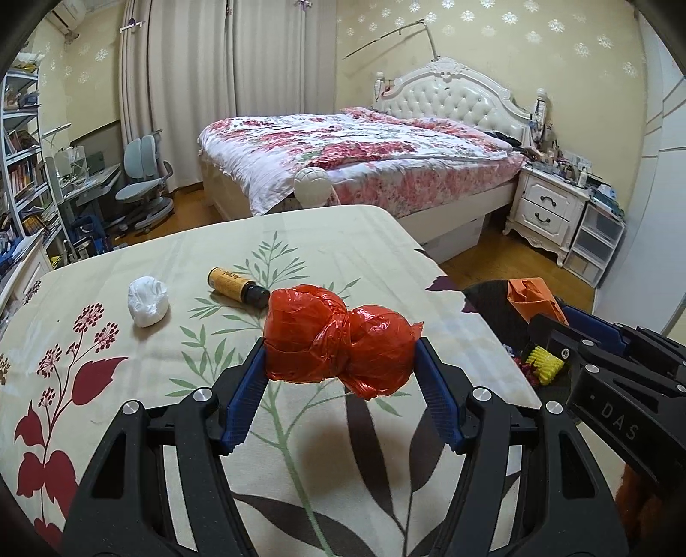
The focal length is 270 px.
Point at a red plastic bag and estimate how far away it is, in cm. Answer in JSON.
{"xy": [315, 341], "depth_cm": 10.4}
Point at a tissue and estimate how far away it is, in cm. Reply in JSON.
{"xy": [148, 300], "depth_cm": 20.3}
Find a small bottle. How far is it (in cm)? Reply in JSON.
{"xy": [227, 283], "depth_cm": 23.5}
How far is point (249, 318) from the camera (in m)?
0.23
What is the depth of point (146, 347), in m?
0.19
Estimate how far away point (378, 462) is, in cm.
13.4
